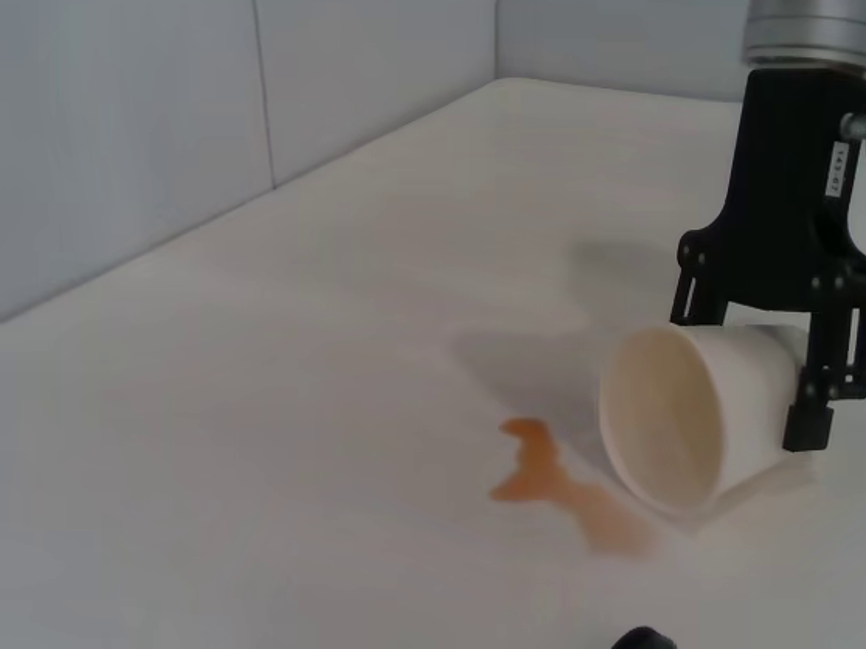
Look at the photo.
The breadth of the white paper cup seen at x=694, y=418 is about 75 mm.
